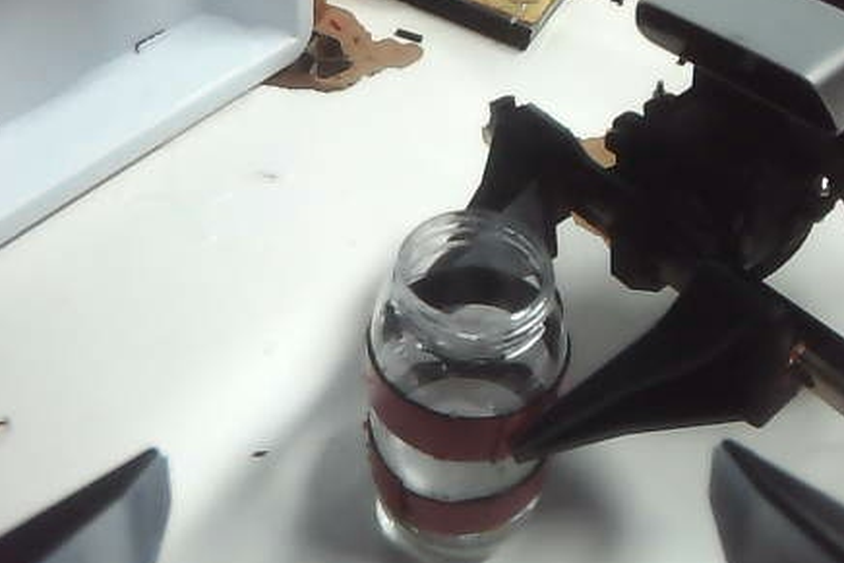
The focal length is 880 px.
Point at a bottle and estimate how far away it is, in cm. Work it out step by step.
Location: (467, 343)
Endpoints: (369, 386), (555, 390)
Size in the image = √((555 - 369)² + (390 - 386)²) = 186 px
True size ≈ 5.3 cm
Distance = focal length × true size / size in the image = 880 × 5.3 / 186 = 25.1 cm
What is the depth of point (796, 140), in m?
0.268
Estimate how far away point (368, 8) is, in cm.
52.6
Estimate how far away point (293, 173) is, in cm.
43.3
